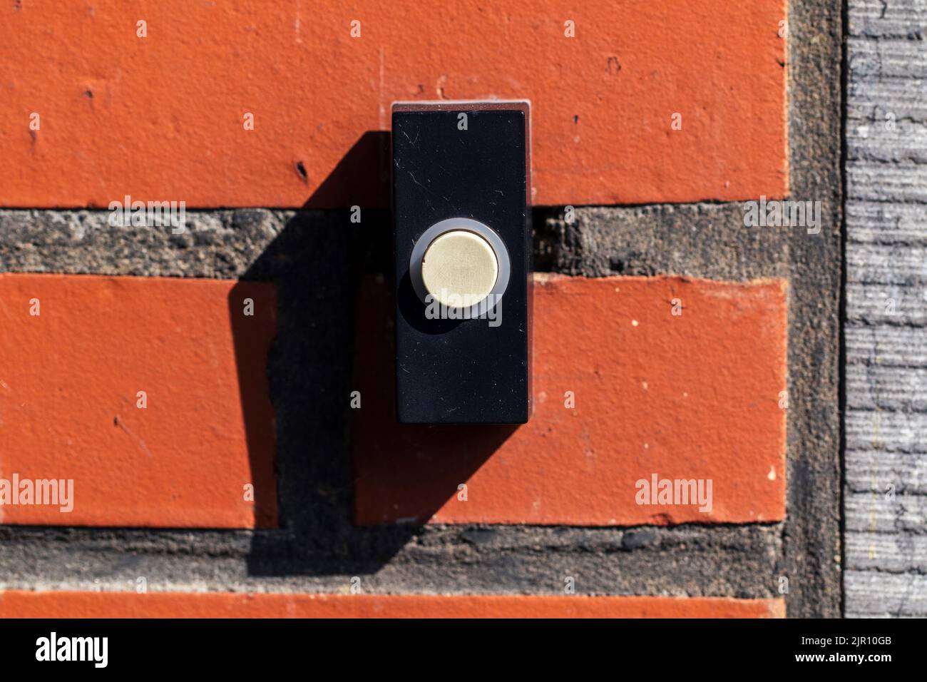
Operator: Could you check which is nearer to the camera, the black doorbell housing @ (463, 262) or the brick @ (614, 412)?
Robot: The black doorbell housing.
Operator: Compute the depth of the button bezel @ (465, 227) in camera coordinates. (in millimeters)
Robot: About 249 mm.
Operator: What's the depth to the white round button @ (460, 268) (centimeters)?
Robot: About 24.3 cm.
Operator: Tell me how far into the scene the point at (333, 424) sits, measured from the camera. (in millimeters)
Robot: About 282 mm.
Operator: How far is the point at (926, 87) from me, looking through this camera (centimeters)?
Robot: About 27.9 cm.
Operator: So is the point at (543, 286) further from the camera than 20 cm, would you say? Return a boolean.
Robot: True
